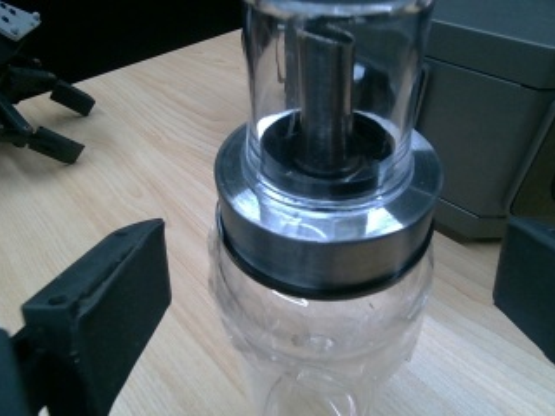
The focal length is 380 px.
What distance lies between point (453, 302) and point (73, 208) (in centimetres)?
30.4

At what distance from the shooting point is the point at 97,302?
0.212 ft

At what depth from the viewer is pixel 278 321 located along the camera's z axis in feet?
0.278

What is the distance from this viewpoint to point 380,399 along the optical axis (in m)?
0.200

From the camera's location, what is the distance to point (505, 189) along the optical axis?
0.227 m

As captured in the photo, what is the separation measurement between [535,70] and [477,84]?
0.029 metres

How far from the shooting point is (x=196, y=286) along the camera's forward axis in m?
0.259

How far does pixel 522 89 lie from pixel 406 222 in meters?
0.172

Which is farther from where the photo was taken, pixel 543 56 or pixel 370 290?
pixel 543 56

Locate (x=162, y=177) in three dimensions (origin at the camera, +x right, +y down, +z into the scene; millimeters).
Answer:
(-105, -28, 348)

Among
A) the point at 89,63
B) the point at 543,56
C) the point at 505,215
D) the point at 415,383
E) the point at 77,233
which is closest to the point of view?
the point at 543,56

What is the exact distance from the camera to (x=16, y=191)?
34.4 centimetres

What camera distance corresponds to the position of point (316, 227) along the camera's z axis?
0.069 metres

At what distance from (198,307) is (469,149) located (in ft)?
0.654

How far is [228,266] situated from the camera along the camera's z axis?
0.290 ft

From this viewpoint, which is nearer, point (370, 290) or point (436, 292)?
point (370, 290)

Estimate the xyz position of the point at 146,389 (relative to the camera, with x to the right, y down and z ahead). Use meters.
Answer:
(-0.072, 0.101, 0.211)

